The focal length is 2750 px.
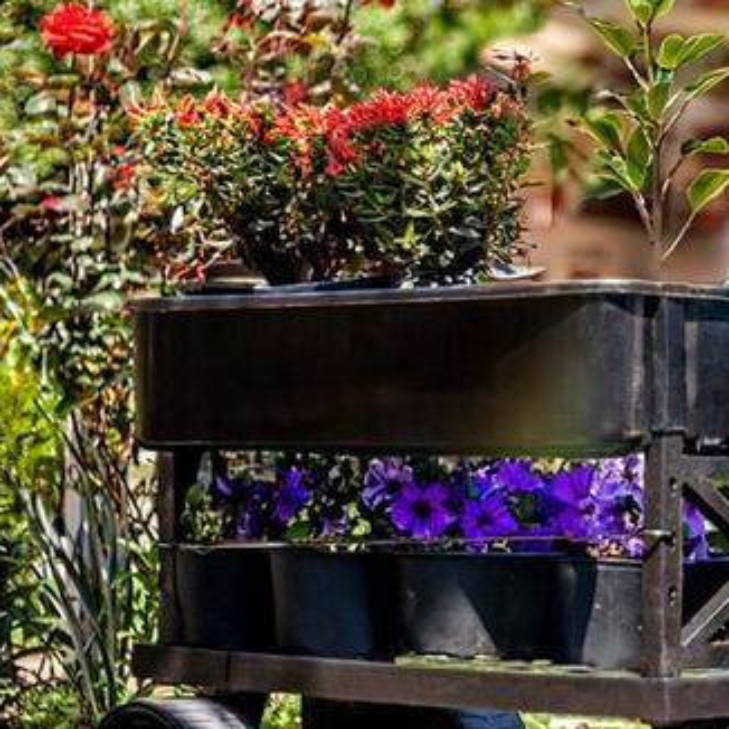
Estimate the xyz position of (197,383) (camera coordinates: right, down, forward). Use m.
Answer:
(-0.36, 0.04, 5.90)

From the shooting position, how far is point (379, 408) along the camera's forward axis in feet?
18.0

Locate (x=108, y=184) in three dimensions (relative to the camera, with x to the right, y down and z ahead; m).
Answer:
(-0.73, -0.51, 7.89)

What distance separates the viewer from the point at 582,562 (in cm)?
536

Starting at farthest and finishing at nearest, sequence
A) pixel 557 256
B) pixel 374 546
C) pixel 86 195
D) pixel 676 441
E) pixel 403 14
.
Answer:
pixel 557 256 > pixel 403 14 > pixel 86 195 > pixel 374 546 > pixel 676 441

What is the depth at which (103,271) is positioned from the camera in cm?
787

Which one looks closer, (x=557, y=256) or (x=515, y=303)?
(x=515, y=303)

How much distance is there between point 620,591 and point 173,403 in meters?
1.18

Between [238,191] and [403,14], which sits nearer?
[238,191]

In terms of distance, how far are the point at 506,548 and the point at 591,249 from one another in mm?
16219

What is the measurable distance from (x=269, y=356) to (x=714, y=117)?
16.4 metres

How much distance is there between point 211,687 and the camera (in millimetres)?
5919

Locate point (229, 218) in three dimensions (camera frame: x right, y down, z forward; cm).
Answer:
(-31, -34, 632)

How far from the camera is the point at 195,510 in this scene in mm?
6966

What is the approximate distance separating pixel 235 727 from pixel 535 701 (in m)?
0.87

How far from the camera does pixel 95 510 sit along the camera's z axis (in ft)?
25.2

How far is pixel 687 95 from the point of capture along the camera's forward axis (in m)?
5.77

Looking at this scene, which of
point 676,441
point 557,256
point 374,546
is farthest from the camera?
point 557,256

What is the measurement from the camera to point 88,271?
25.8ft

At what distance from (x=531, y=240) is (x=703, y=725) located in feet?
6.01

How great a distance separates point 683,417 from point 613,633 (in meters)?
0.47

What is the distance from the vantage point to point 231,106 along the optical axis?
6.48 m

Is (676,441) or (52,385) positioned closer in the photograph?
(676,441)
